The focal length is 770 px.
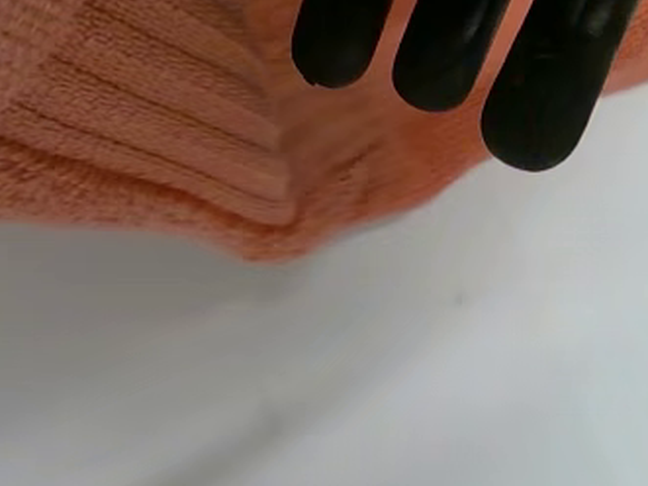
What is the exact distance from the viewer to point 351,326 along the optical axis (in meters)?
0.236

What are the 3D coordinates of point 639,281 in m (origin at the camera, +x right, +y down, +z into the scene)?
(0.119, 0.014, 0.299)

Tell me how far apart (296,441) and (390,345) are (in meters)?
0.041

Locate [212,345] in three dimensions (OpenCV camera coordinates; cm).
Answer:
(-3.0, 2.7, 21.4)

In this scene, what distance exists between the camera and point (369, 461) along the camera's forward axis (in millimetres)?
234

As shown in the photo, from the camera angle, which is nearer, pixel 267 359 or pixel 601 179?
pixel 267 359

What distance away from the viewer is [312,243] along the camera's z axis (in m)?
0.227

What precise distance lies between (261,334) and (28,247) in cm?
6.8

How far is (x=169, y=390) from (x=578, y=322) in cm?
15.0

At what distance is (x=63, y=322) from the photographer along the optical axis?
19.5 cm

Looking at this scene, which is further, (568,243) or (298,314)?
(568,243)

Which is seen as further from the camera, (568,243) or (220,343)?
(568,243)

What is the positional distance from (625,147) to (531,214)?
0.060m

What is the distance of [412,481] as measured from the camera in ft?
0.789

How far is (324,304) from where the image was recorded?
0.762 ft

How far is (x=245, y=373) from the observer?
21.8cm

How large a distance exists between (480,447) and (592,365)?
0.188ft

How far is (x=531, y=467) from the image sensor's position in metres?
0.263

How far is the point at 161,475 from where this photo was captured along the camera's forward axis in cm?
20.4

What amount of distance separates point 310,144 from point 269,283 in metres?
0.043

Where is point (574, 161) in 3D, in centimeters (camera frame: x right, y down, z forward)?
(9.4, -3.1, 29.0)
